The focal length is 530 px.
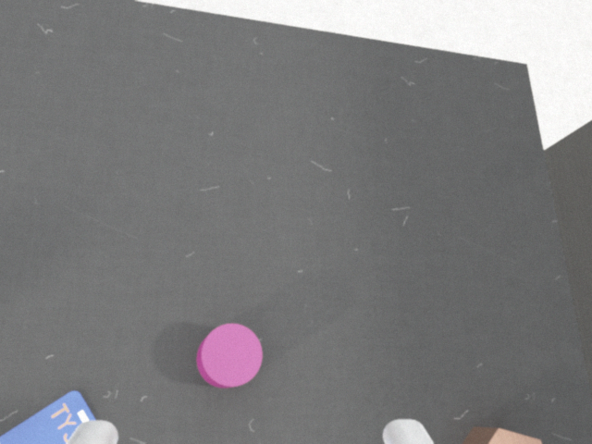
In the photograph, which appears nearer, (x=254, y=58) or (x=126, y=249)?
(x=126, y=249)

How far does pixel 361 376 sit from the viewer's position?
0.860 ft

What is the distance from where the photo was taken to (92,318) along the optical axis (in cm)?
23.6

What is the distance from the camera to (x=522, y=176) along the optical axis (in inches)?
13.06

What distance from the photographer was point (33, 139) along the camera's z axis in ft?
0.84

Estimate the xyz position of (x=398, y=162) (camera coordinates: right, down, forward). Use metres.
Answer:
(0.059, -0.035, 0.310)

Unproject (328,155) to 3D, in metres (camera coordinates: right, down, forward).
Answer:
(0.018, -0.037, 0.298)

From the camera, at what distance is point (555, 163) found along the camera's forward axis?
499 mm

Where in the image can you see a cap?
[229,356]

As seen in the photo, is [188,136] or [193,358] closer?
[193,358]

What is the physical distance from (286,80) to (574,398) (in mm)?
236

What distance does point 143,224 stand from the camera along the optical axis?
25.6 cm

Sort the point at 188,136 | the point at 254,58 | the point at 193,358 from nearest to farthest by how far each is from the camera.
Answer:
the point at 193,358, the point at 188,136, the point at 254,58

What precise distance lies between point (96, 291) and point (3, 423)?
0.07 meters

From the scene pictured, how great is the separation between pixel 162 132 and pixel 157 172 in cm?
2.3

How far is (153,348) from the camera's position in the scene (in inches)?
9.40

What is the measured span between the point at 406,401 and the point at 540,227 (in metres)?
0.14

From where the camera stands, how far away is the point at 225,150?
0.924ft
